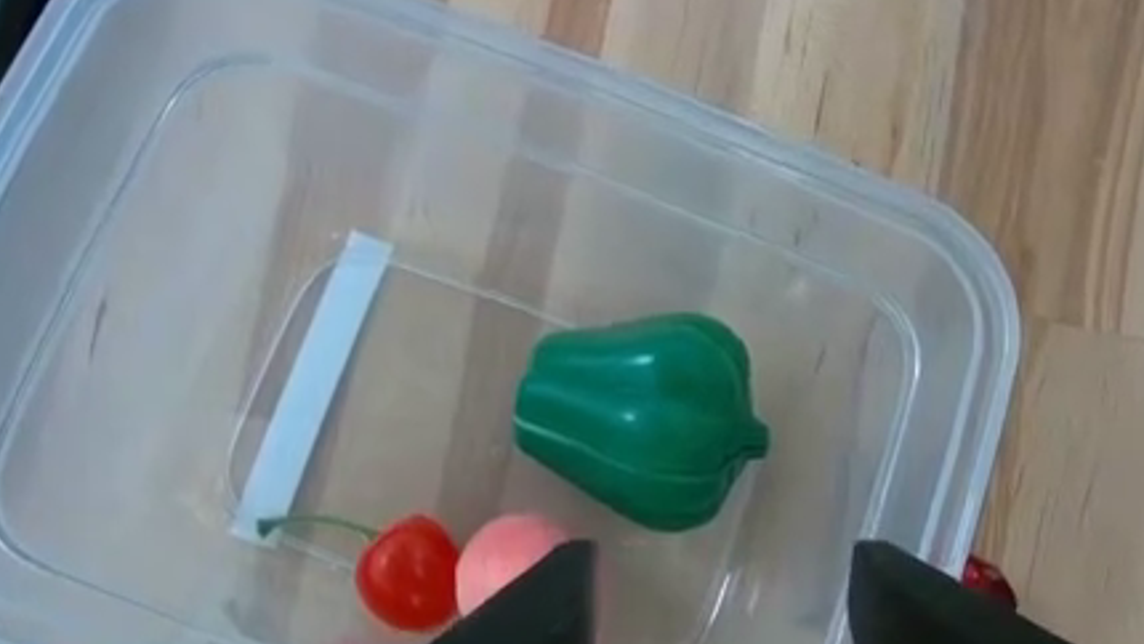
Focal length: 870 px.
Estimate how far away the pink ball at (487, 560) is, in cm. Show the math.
Real span ≈ 2.4 cm
Edges: (456, 584), (543, 518)
Span in pixels = sqrt((543 - 456)^2 + (584 - 518)^2) = 109 px
Distance from the camera = focal length * real span / span in pixels = 870 * 2.4 / 109 = 19.2 cm
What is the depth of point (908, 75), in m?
0.249
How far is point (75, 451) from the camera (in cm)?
21.0
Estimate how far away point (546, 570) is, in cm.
9.5
